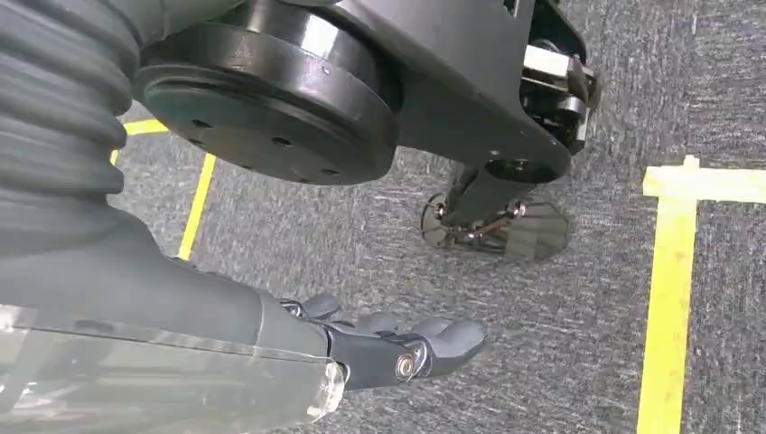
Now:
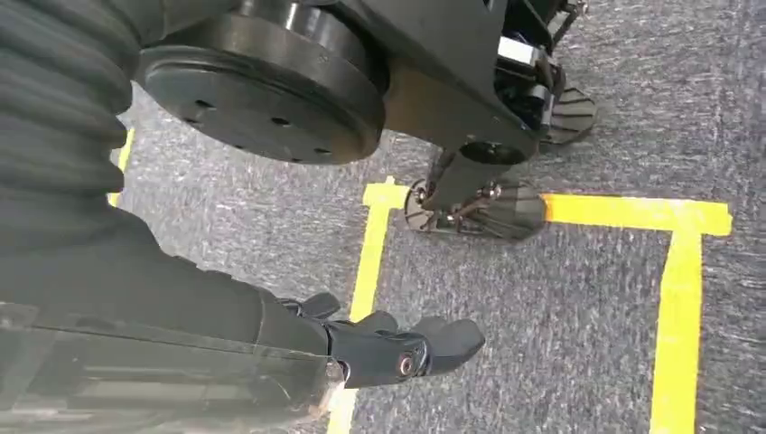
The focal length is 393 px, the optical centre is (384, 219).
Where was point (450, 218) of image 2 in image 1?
[470, 235]
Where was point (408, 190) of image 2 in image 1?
[426, 204]
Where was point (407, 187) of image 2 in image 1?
[425, 201]
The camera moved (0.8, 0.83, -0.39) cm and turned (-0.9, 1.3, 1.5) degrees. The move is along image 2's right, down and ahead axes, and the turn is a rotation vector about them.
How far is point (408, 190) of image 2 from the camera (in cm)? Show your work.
Same point in image 1: (426, 204)
Lens distortion: small
Corrected for the turn = (426, 204) rotated by (0.9, -1.3, -1.5) degrees = (417, 197)
Disparity in x = 417 − 408 = 9 px, too small to triangulate
Estimated depth ≈ 53.1 cm
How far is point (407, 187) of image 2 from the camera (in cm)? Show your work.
Same point in image 1: (425, 201)
Lens distortion: small
Corrected for the turn = (425, 201) rotated by (0.9, -1.3, -1.5) degrees = (415, 194)
Disparity in x = 415 − 407 = 8 px, too small to triangulate
Estimated depth ≈ 54.0 cm
